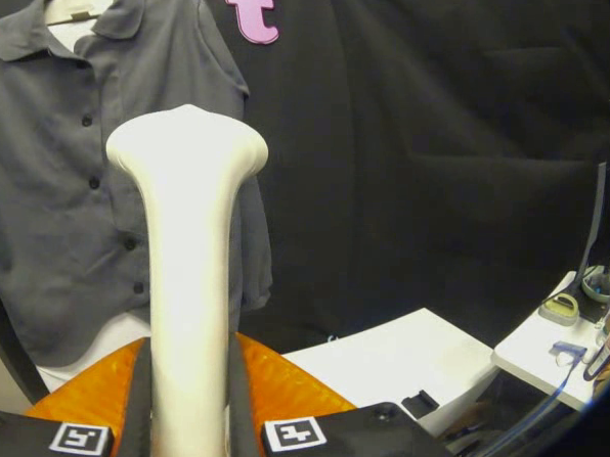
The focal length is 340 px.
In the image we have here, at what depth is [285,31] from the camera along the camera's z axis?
3.392 ft

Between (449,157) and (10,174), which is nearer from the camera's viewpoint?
(10,174)

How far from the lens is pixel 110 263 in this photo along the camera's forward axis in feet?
1.30

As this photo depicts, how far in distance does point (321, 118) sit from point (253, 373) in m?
1.17

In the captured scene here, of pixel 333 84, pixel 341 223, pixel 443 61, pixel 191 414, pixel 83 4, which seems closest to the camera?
pixel 191 414

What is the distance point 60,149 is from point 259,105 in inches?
32.39

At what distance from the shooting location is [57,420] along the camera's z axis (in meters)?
0.06

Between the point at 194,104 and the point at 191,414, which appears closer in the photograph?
the point at 191,414

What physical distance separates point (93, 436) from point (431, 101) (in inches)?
46.80

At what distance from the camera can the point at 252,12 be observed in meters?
0.95

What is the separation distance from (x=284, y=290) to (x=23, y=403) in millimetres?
1026

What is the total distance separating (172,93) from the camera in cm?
40.0

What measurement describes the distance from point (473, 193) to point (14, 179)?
1161mm

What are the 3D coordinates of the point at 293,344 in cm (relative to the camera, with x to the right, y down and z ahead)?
(-2.1, 59.4, 144.2)

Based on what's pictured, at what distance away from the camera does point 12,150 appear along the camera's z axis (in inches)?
12.25

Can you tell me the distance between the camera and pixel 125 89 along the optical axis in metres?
0.37

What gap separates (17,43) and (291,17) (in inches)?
40.69

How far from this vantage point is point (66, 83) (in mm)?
326

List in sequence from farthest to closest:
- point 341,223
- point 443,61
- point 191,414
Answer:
point 341,223 > point 443,61 > point 191,414

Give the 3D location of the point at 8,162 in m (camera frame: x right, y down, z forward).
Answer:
(-0.391, -0.102, 0.312)

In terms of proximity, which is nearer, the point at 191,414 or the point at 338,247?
the point at 191,414

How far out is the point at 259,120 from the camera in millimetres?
1076

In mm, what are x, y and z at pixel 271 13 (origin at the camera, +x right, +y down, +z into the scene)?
(-48, -892, 994)
